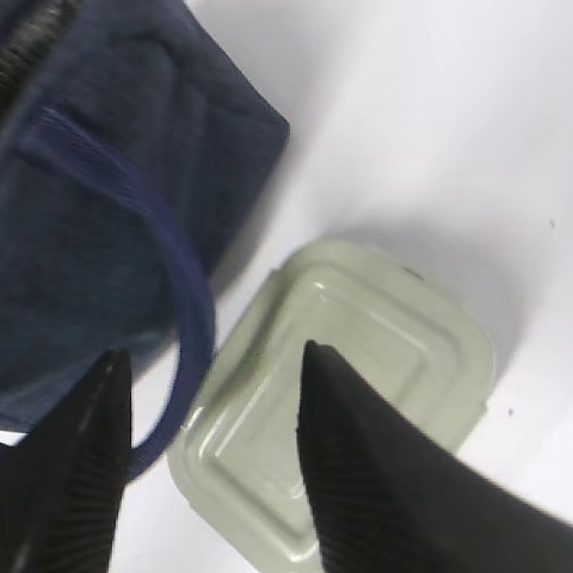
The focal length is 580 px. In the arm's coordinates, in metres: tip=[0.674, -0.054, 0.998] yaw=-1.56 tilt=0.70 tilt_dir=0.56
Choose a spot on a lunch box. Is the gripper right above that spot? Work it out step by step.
Lunch box: pixel (359, 322)
Spot straight below the gripper: (366, 365)
Offset right in the picture ≈ 0.006 m
Offset up in the picture ≈ 0.020 m
Picture right, in the arm's axes = (cos(yaw), sin(yaw)) = (cos(-1.56), sin(-1.56)) = (0.011, -1.000)
Picture up, in the arm's axes = (-sin(yaw), cos(yaw)) = (1.000, 0.011)
Move = offset right × picture right + offset up × picture up = 0.006 × (0.011, -1.000) + 0.020 × (1.000, 0.011) = (0.020, -0.006) m
Target = tip + move = (0.674, -0.054) + (0.020, -0.006) = (0.694, -0.060) m
Distance to move = √(0.020² + (-0.006)²) = 0.021 m
Lined up (within 0.02 m)? 0.021 ≥ 0.02, so no
